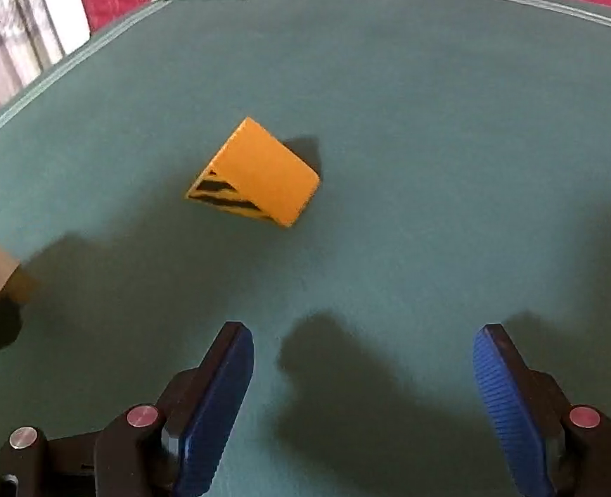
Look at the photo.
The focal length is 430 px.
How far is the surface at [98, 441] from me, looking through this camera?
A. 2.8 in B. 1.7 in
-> A
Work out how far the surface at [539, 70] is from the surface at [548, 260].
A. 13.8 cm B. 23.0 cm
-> A
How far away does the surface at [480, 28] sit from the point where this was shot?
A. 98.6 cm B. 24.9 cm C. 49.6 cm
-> B
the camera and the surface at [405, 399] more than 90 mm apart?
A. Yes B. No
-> A
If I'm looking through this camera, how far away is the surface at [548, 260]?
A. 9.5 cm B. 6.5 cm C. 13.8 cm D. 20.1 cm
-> C
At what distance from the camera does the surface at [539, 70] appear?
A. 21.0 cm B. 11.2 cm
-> A
